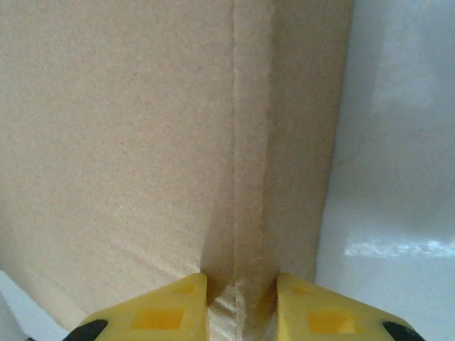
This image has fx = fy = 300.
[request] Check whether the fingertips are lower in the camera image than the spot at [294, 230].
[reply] Yes.
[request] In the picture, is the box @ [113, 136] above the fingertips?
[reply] Yes.
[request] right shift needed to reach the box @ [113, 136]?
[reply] No
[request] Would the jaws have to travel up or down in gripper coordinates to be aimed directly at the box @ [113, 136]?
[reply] The gripper should go up.
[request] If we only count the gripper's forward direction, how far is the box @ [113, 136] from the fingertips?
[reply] The box @ [113, 136]: 30 millimeters.
